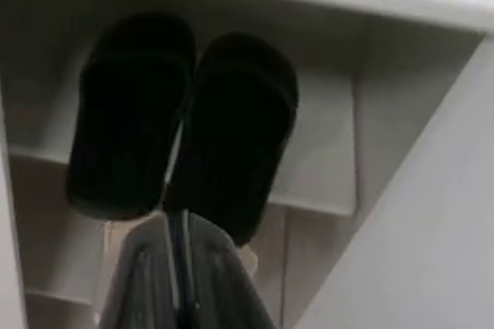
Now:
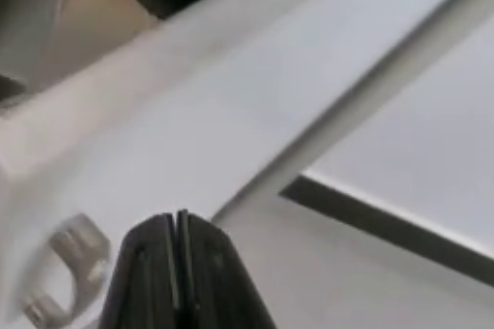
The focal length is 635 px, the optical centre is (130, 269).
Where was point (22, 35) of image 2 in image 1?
[80, 264]
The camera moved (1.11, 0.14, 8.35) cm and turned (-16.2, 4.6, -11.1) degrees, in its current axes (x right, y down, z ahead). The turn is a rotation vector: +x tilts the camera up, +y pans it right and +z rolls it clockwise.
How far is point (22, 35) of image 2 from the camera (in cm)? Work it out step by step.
Match in image 1: (80, 264)
Lens distortion: small
Without the rotation = (80, 264) rotated by (16.2, -4.6, 11.1) degrees = (45, 64)
Shift in y = 64 - 35 = 29 px
Pixels from centre = 64 - 269 = -205 px
Depth = (focal length * move down - pixels from centre * move ahead) / shift = (635 * 0.14 - (-205) * 8.35) / 29 = (88.9 - (-1711.75)) / 29 = 1800.65 / 29 = 62.1 cm
